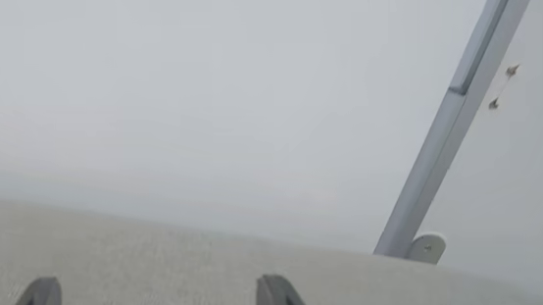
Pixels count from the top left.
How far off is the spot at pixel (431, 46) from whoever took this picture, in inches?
Depth: 21.6 in.
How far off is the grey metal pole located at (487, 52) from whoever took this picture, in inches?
Depth: 23.4 in.
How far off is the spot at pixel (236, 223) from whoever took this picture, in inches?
Depth: 24.9 in.
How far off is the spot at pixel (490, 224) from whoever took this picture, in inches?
Depth: 28.3 in.
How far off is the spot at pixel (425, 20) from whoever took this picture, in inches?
Depth: 21.0 in.
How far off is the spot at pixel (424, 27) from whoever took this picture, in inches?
Depth: 21.2 in.
